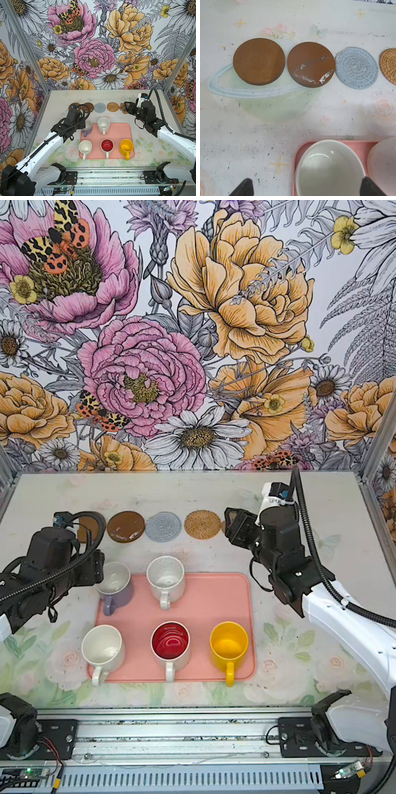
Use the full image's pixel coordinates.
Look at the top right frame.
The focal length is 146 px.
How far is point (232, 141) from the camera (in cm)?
26.2
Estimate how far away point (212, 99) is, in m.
0.29
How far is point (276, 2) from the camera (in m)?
0.40
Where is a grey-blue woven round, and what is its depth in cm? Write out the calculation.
Position in the image: (356, 67)
Edges: (335, 68), (378, 68)
Size in the image = 378 - 335 = 43 px
Physical size ≈ 10.4 cm
Depth = focal length · physical size / size in the image = 146 · 10.4 / 43 = 35.3 cm
